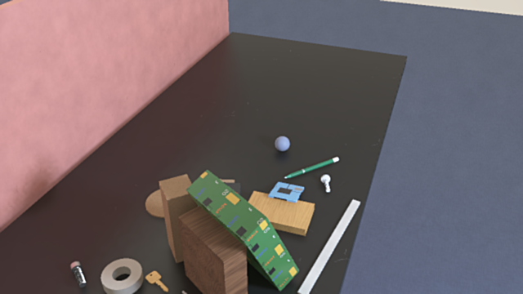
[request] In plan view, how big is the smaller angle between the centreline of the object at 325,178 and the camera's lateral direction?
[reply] ~89 degrees
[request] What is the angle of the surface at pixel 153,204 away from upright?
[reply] ~90 degrees
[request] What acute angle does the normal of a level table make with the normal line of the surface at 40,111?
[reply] ~90 degrees
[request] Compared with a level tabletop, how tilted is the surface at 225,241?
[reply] ~0 degrees
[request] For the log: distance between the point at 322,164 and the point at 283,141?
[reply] ~10.9 centimetres
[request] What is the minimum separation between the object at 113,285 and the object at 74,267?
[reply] ~2.7 centimetres
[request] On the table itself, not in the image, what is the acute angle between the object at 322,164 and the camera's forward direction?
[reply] ~61 degrees
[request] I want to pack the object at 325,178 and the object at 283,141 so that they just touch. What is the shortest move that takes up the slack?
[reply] ~13.1 centimetres
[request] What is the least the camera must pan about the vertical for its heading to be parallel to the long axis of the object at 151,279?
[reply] ~45 degrees
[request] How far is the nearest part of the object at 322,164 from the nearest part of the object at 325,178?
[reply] ~4.2 centimetres
